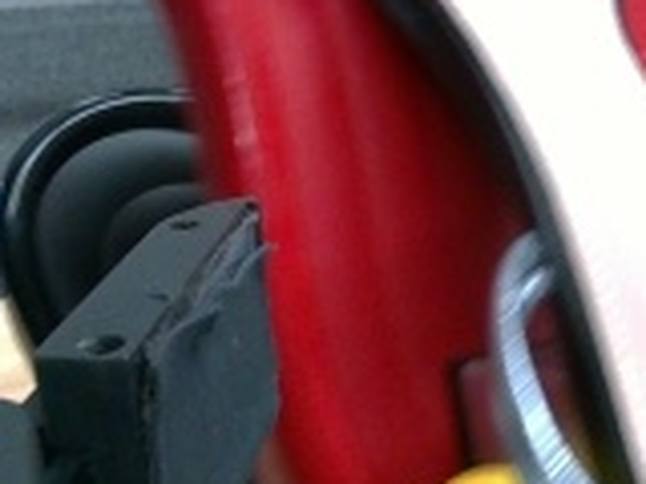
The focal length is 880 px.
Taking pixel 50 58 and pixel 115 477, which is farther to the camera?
pixel 50 58

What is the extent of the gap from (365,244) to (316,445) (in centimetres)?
4.2

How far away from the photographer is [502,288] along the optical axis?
0.136 metres

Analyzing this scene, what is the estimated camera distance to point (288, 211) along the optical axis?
171 mm

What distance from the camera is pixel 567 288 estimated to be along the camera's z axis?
0.145 m

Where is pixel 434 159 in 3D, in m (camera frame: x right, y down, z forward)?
(0.025, -0.018, 0.193)

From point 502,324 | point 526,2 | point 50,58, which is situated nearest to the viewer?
point 502,324

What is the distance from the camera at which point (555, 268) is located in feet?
0.481

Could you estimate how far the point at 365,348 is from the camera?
0.568 feet

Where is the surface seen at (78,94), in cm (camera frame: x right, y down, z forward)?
(-40.9, -25.2, 160.9)

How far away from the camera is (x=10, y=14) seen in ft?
5.566

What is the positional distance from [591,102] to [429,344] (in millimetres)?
59

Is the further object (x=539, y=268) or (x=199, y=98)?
(x=199, y=98)

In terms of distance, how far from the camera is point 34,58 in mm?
1636

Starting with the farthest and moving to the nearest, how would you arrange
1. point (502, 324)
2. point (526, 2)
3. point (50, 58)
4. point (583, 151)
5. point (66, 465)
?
point (50, 58) > point (526, 2) > point (583, 151) > point (502, 324) > point (66, 465)

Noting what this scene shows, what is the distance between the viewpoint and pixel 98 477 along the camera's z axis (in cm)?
7.7

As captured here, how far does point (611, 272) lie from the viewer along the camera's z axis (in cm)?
14.7

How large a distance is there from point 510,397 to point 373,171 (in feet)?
0.230

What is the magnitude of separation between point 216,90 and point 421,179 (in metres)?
0.047

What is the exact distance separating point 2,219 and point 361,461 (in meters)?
0.221

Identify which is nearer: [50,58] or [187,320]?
[187,320]

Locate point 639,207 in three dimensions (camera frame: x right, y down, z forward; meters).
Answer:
(0.060, -0.007, 0.157)
